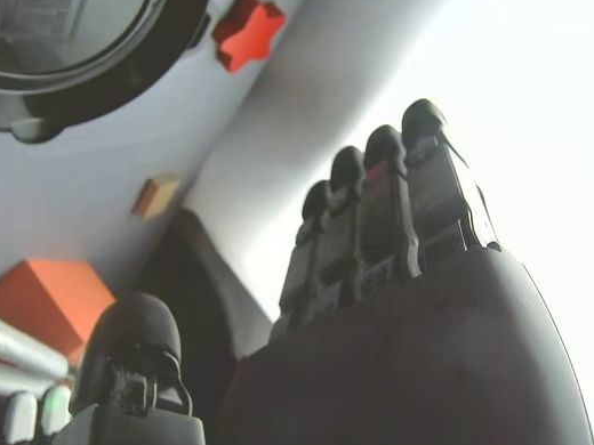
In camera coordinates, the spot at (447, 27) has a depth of 0.268 m.
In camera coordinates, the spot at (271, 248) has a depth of 0.423 m.
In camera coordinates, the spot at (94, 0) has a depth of 0.185 m.
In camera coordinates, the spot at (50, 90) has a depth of 0.206 m.
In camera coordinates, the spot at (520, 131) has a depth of 0.279 m.
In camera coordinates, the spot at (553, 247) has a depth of 0.305 m.
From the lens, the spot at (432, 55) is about 0.280 m away.
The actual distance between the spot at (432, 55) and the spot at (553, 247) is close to 0.188 m.
